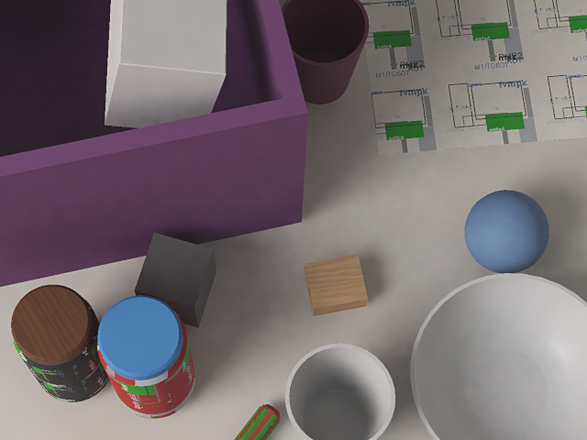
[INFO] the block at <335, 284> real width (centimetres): 4.5
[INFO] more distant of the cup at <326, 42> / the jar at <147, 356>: cup
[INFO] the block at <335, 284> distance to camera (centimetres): 110.8
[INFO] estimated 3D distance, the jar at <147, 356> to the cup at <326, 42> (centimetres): 35.0
